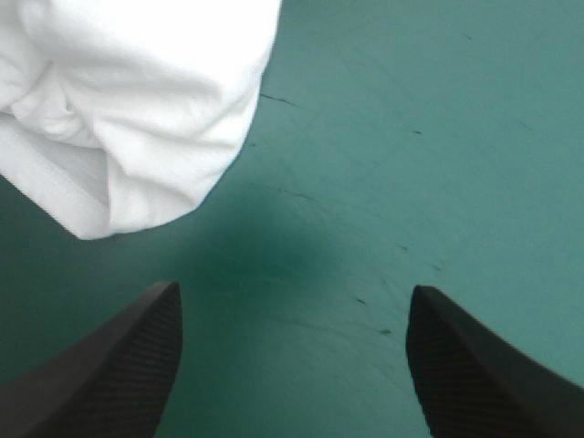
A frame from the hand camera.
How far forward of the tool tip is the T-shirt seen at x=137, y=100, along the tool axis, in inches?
2.9 in

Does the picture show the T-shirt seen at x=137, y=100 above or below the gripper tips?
above

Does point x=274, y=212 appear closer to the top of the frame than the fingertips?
yes

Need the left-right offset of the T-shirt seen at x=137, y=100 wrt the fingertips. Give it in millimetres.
61 mm left

